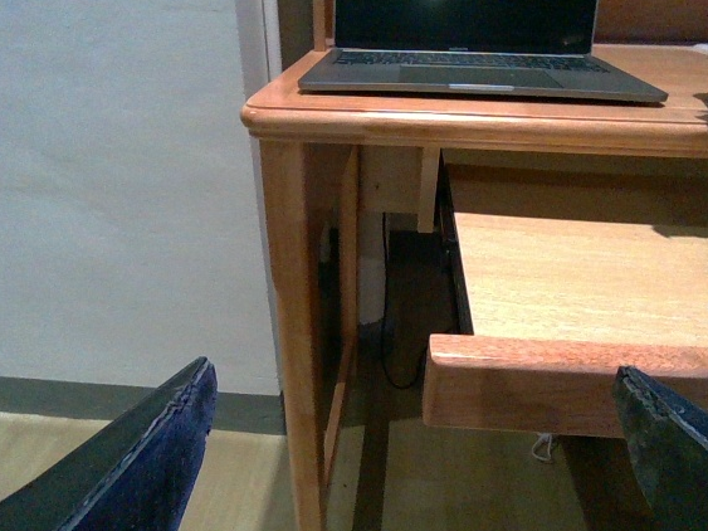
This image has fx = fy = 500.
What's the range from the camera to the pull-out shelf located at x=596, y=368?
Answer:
approximately 22.6 centimeters
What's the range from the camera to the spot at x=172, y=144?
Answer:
approximately 71.5 centimeters
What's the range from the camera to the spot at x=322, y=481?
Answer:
approximately 64.9 centimeters
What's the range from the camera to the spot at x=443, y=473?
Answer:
approximately 92.8 centimeters
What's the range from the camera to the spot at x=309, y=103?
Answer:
approximately 39.0 centimeters
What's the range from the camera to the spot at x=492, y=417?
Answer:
approximately 24.5 centimeters
